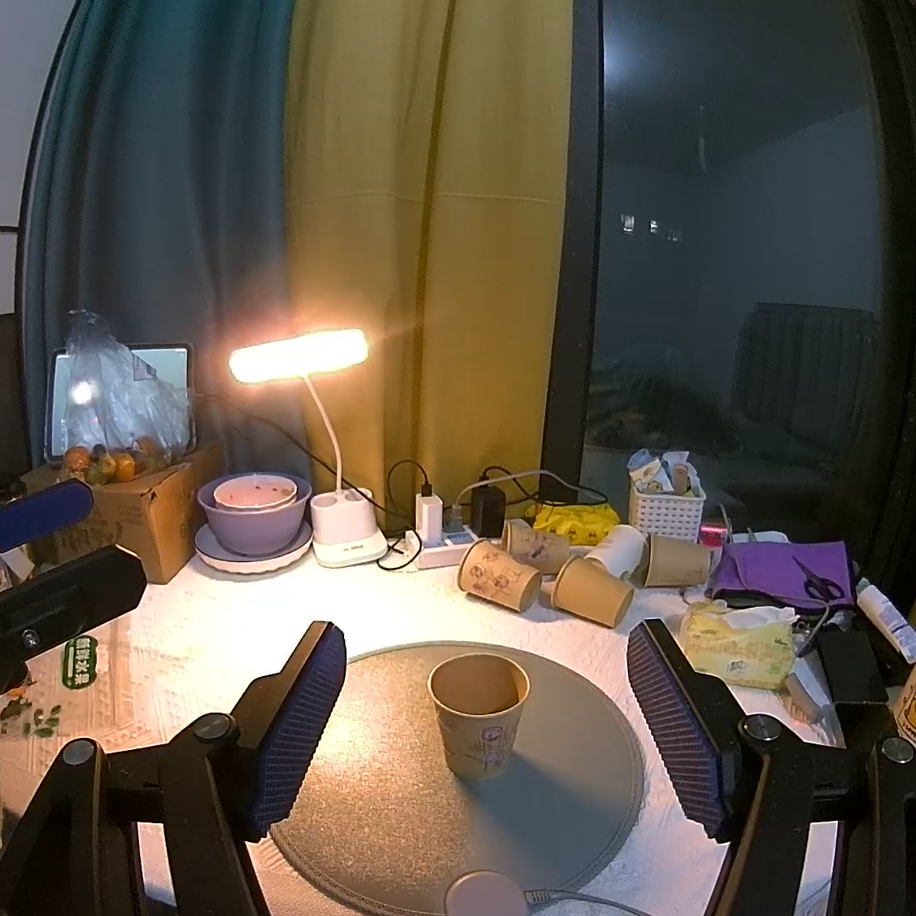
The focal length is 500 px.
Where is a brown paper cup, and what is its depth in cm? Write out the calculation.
Location: (490, 576)
Endpoints: (462, 561), (538, 589)
Apparent size = √((538 − 462)² + (589 − 561)²) = 81 px
Physical size ≈ 9.5 cm
Distance = focal length × physical size ÷ apparent size = 500 × 9.5 ÷ 81 = 58.6 cm
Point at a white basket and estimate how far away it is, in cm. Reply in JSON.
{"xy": [657, 513], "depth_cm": 65.3}
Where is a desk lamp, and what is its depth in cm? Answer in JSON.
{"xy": [346, 535], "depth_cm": 69.1}
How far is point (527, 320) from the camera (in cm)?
63.1
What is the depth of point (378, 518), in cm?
72.8
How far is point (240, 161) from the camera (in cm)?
51.4
